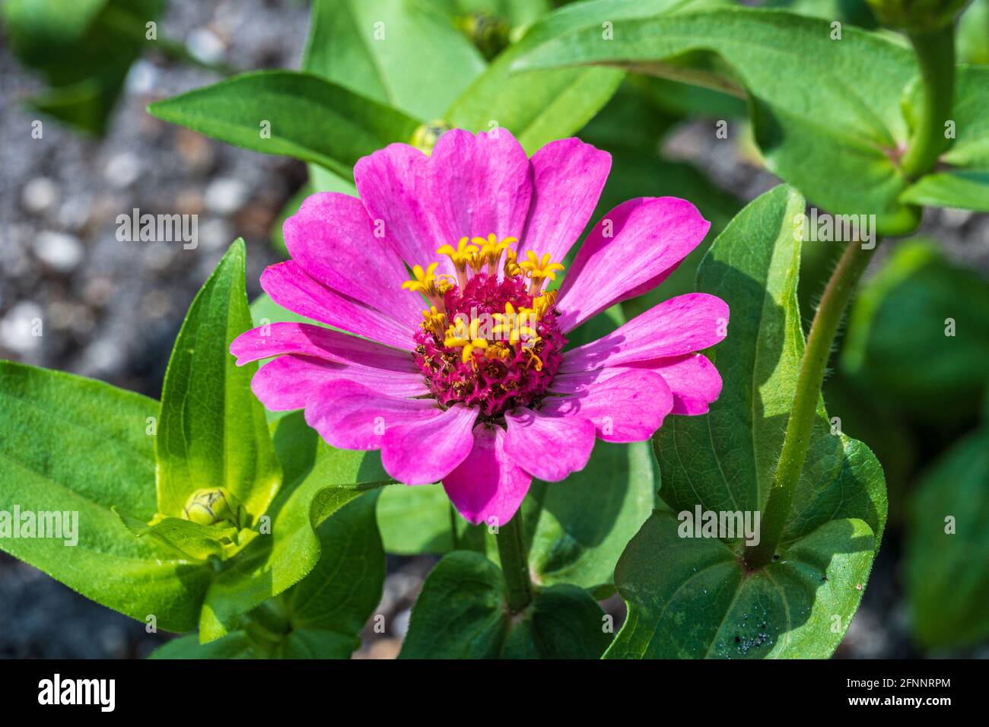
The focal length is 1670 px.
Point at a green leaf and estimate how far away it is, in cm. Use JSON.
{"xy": [742, 479], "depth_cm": 21.9}
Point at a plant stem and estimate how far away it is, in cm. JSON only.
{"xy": [807, 400], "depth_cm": 20.3}
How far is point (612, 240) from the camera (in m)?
0.216
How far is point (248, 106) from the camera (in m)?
0.242
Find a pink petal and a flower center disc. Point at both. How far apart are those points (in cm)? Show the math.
Pink petal: pixel (317, 346), depth ≈ 20.7 cm
Flower center disc: pixel (490, 331), depth ≈ 22.1 cm
Gap in the image plane ≈ 2.1 cm
Depth gap = 22.1 - 20.7 = 1.4 cm
Distance = √(gap in the image plane² + depth gap²) = √(2.1² + 1.4²) = 2.5 cm
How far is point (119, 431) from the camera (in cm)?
23.0
